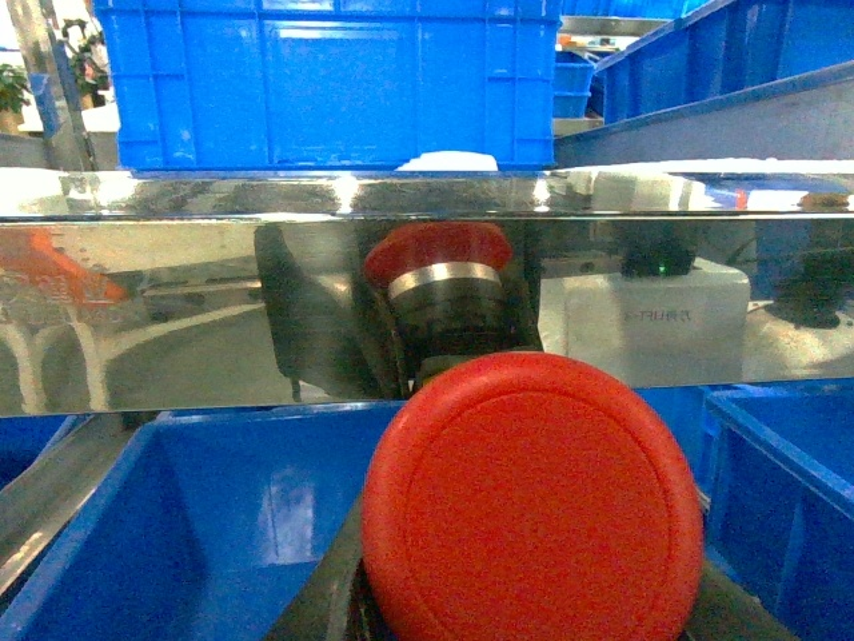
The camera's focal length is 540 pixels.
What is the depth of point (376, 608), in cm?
6.6
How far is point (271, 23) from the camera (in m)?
0.469
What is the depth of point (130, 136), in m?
0.473
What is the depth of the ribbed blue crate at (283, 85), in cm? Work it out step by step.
Actual size ≈ 39.4 cm
Opposite edges: (115, 85), (550, 85)
Size in pixels = 550 − 115 = 435 px
Distance from the camera = focal length × actual size ÷ size in pixels = 540 × 39.4 ÷ 435 = 48.9 cm
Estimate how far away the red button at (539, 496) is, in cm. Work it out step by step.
Actual size ≈ 4.0 cm
Opposite edges: (364, 496), (697, 496)
Size in pixels = 697 − 364 = 333 px
Distance from the camera = focal length × actual size ÷ size in pixels = 540 × 4.0 ÷ 333 = 6.5 cm
